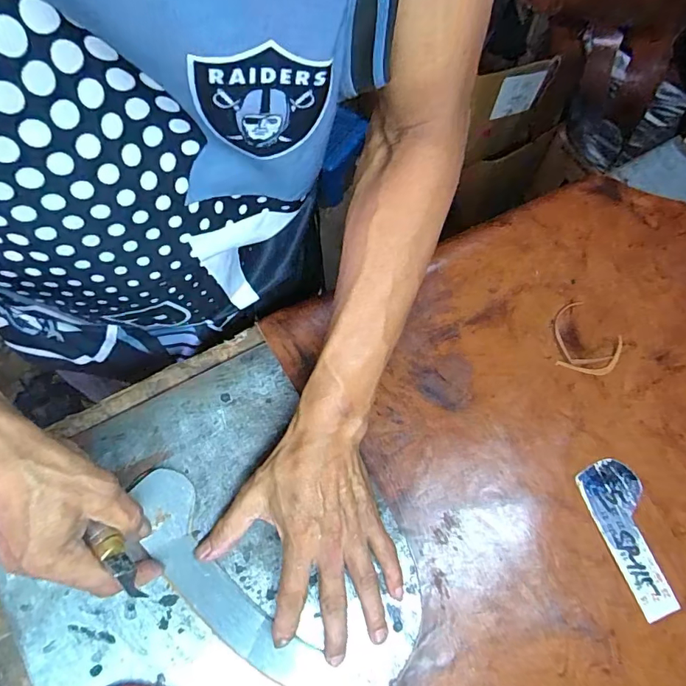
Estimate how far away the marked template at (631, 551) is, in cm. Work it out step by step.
Endpoints: (596, 461), (670, 615)
Actual size ≈ 14.2 cm
Size in the image = √((670 − 596)² + (615 − 461)²) = 171 px
Focal length ≈ 460 px
Distance from the camera = focal length × actual size ÷ size in the image = 460 × 14.2 ÷ 171 = 38.2 cm
